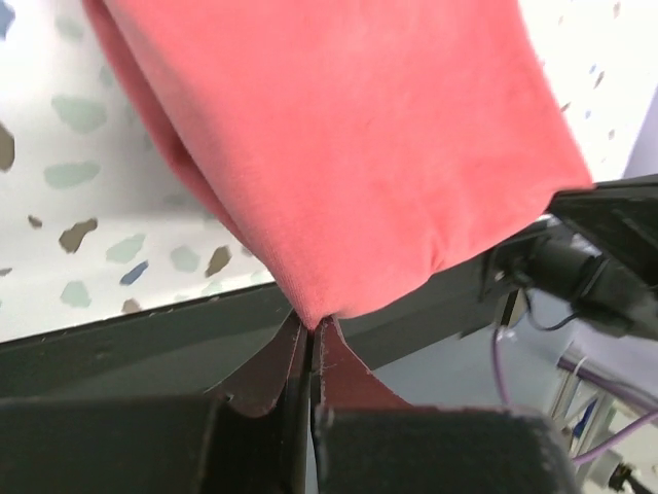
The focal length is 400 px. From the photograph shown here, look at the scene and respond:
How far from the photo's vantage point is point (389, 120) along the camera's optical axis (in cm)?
22.1

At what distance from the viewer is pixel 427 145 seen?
229 mm

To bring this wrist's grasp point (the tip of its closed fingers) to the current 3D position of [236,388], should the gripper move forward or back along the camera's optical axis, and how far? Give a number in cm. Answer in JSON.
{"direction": "back", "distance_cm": 7.2}

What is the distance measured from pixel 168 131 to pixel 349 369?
0.138 m

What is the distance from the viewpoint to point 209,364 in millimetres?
255

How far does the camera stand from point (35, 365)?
19.4cm

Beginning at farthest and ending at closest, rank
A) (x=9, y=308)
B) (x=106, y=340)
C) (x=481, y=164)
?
1. (x=481, y=164)
2. (x=106, y=340)
3. (x=9, y=308)

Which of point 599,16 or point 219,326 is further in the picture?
point 599,16

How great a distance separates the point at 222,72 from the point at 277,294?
0.485ft

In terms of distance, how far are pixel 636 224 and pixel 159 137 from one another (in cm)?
26.7

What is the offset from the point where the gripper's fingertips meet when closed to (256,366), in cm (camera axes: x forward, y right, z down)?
(-5.8, -1.0, 0.2)

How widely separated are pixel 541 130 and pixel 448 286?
18.6 cm

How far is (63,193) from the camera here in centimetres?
17.7

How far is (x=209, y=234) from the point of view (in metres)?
0.228

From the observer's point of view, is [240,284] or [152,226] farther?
[240,284]

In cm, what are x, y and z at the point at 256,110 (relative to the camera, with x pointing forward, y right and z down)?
(16.8, -3.3, -5.9)

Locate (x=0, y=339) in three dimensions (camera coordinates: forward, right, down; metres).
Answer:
(0.183, -0.155, 0.041)

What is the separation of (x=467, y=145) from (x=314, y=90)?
101 millimetres

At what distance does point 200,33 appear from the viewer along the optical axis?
16.2cm

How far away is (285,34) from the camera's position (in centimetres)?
18.8

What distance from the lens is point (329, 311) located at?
0.462 ft

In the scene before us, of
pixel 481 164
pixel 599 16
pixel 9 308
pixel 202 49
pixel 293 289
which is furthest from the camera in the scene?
pixel 599 16

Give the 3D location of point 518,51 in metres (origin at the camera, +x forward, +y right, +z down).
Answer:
(0.254, 0.117, -0.127)

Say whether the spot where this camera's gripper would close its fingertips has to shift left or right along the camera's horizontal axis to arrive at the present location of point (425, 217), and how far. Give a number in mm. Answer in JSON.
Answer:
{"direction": "right", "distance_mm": 56}

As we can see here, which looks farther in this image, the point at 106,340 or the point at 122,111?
the point at 106,340

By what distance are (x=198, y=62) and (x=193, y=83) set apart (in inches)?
0.43

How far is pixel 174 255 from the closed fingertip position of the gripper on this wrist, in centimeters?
11.0
